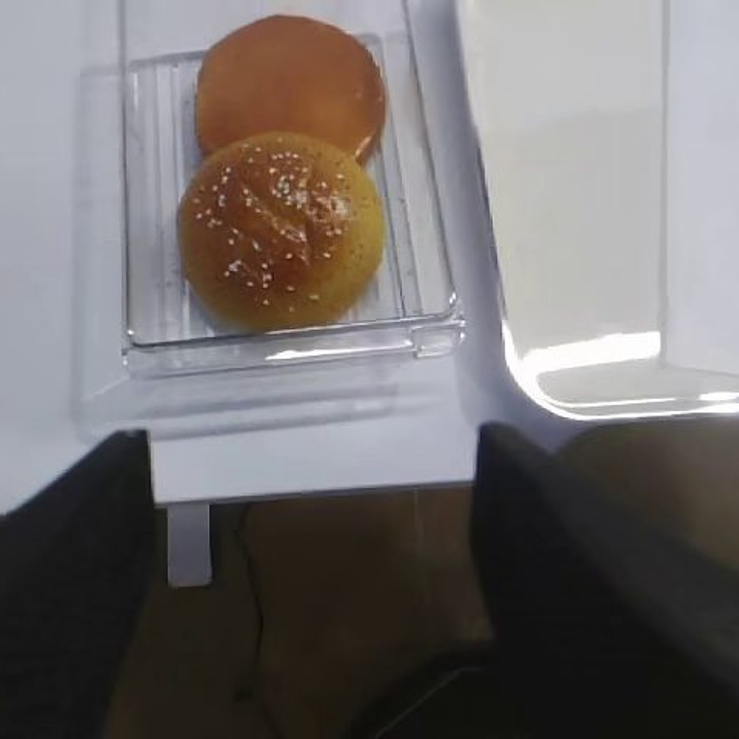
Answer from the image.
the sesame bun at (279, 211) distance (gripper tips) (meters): 0.210
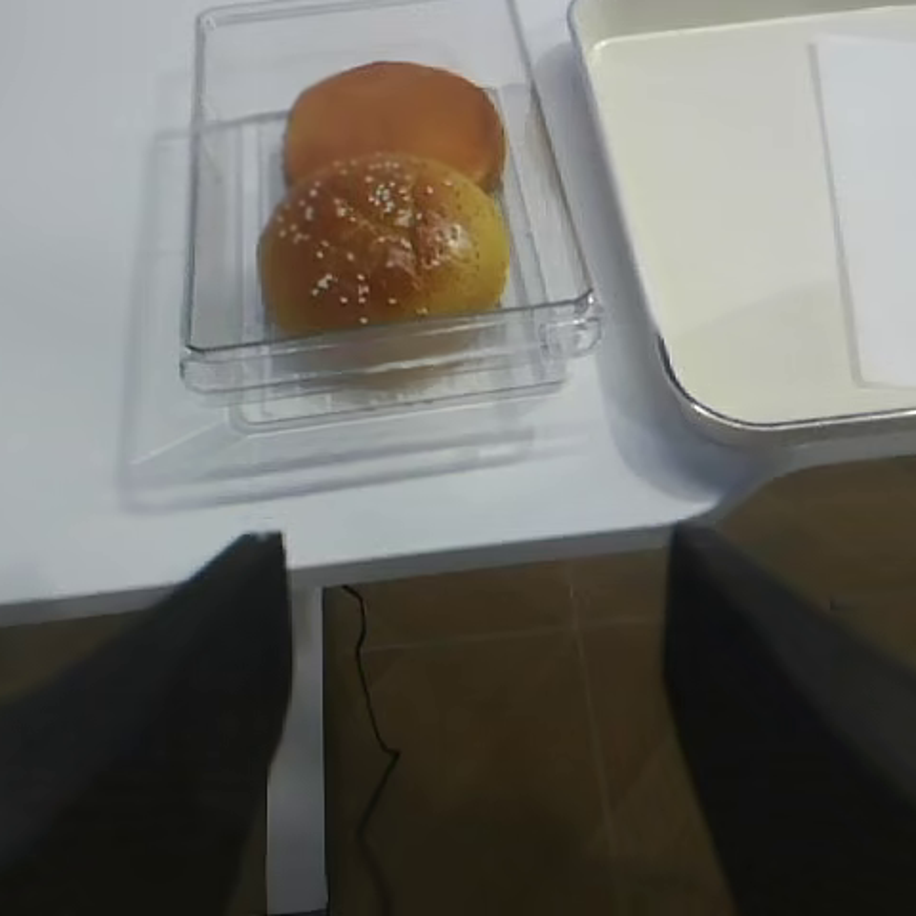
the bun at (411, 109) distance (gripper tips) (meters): 0.312
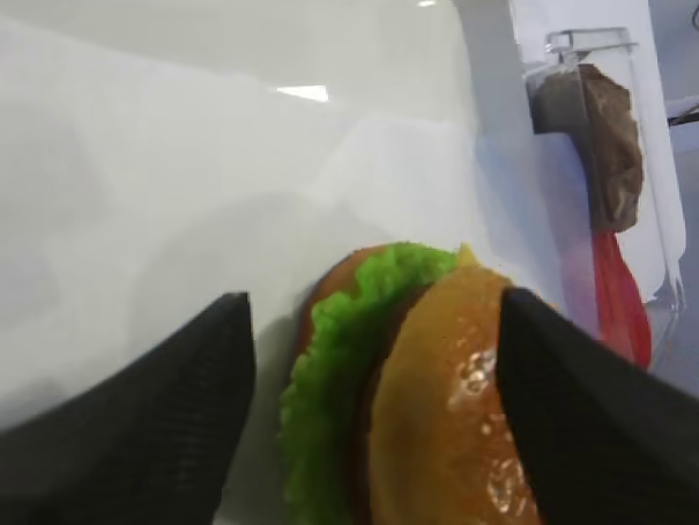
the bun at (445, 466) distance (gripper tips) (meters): 0.032
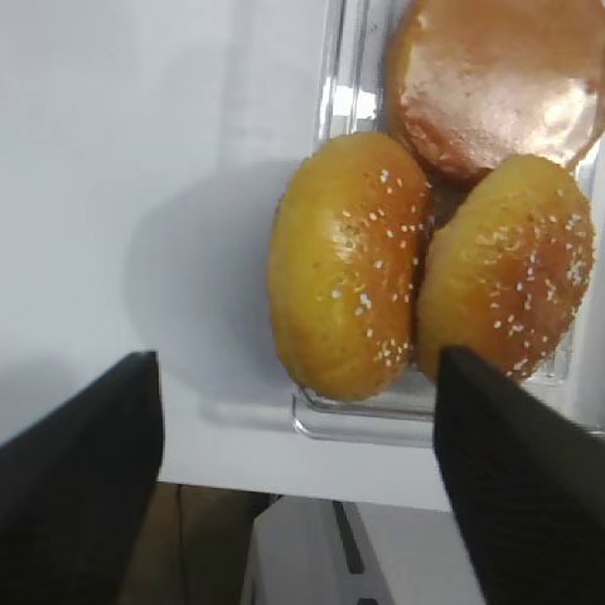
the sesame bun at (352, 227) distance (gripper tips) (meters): 0.072
